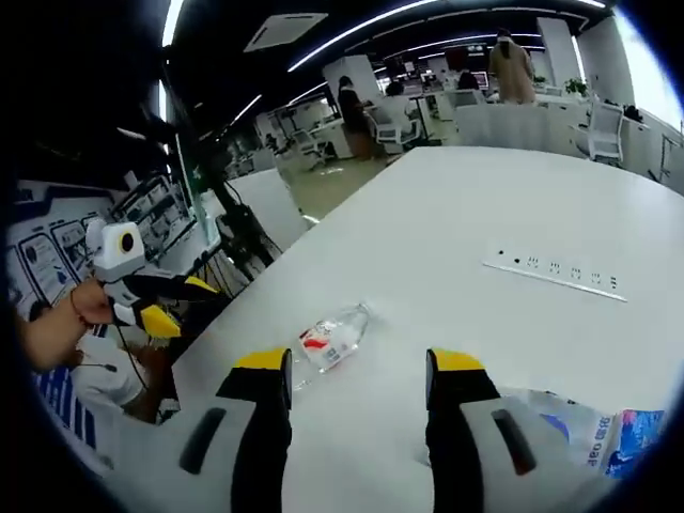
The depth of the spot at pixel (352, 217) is 0.600 meters.
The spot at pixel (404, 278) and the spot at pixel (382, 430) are 0.243 meters apart.
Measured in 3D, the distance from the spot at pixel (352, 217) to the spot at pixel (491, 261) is 0.375 meters.
